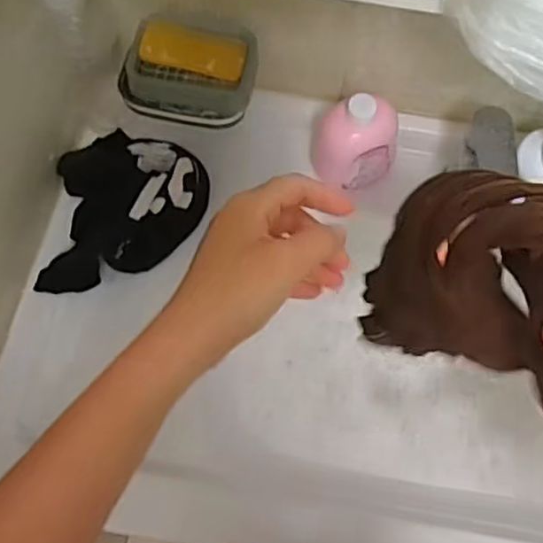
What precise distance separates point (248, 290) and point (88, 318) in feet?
1.320

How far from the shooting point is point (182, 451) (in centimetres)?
72.9

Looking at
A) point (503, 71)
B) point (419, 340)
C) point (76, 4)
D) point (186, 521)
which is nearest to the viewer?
point (503, 71)

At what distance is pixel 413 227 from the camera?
0.414 meters

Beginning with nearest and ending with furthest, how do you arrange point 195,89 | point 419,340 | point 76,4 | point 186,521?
1. point 419,340
2. point 76,4
3. point 195,89
4. point 186,521

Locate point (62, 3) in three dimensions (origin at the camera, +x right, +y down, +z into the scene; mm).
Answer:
(-185, -240, 581)

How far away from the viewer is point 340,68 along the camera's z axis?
713 mm

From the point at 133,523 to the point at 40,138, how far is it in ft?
1.310

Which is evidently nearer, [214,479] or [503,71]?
[503,71]

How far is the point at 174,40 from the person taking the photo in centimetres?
64.4

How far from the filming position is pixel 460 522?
71.8 centimetres

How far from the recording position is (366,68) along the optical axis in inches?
27.63

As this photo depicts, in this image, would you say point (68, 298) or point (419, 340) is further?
point (68, 298)

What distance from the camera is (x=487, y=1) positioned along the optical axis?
37.4 cm

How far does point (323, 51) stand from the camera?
2.291ft

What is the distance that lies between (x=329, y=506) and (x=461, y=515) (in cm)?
14.2

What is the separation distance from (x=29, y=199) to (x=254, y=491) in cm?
38.7

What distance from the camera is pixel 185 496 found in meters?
0.726

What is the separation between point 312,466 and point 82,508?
43.4cm

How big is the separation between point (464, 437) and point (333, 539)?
0.177 meters

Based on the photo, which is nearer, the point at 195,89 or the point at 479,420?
the point at 195,89

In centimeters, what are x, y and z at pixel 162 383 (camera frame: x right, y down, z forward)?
(-5.4, 5.6, 35.1)

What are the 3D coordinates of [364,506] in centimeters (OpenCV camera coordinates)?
(10.3, 25.0, 74.0)
